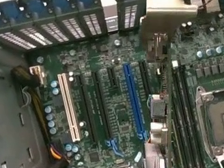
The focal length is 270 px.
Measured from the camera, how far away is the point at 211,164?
0.34 meters

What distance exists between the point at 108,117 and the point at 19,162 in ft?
0.39

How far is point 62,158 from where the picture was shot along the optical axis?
11.65 inches

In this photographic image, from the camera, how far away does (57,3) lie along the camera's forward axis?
0.774ft

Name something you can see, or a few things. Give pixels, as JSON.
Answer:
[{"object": "gpu", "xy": [155, 130]}]

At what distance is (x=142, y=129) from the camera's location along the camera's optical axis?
338mm

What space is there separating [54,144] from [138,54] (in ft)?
0.50

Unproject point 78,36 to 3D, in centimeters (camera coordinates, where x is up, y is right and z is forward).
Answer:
(5.7, -3.9, 32.9)

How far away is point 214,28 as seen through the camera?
0.34 m

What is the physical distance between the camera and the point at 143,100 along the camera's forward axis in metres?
0.34

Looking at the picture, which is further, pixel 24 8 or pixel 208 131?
pixel 208 131

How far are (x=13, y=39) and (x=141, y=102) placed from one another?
0.540 ft

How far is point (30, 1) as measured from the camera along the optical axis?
0.23 m

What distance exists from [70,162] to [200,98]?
187 mm

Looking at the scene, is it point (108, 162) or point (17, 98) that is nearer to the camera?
point (17, 98)

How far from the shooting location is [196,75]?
34.0cm

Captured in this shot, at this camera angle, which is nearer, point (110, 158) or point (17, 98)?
point (17, 98)

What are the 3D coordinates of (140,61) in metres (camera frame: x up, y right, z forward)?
(0.029, 0.036, 0.341)
